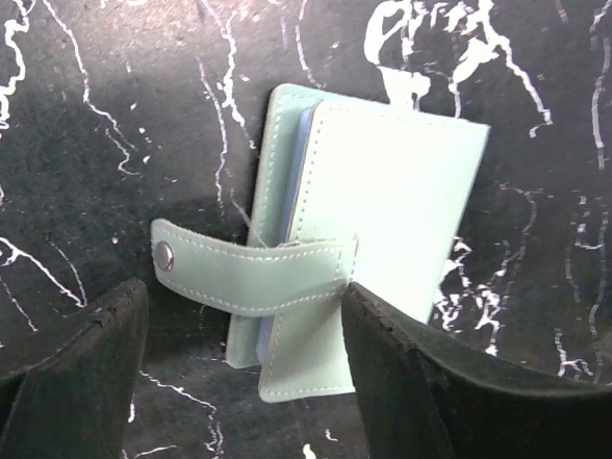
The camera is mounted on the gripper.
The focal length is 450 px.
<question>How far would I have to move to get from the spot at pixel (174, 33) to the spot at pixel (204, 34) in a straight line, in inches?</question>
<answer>Best guess: 0.4 in.</answer>
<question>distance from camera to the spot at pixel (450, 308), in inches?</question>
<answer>It's 8.2 in away.</answer>
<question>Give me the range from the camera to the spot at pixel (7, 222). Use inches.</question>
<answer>About 5.1 in from the camera.</answer>
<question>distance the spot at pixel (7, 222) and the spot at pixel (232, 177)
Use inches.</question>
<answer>About 2.9 in.</answer>
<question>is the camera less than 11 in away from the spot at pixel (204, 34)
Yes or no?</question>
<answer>yes</answer>
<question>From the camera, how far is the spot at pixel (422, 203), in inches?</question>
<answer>Roughly 6.3 in.</answer>
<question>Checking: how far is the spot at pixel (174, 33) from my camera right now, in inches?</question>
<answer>5.3 in from the camera.</answer>
